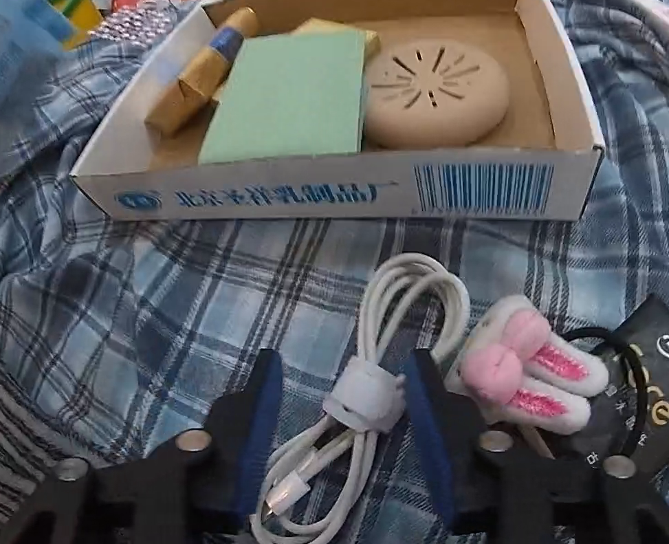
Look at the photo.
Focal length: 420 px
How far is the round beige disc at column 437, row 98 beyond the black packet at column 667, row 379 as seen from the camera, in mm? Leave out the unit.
82
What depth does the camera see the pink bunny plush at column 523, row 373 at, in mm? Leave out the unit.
108
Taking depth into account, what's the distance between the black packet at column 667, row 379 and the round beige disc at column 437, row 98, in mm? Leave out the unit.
151
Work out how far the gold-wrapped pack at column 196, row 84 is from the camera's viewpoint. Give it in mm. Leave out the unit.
206
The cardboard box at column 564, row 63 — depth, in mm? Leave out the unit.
143
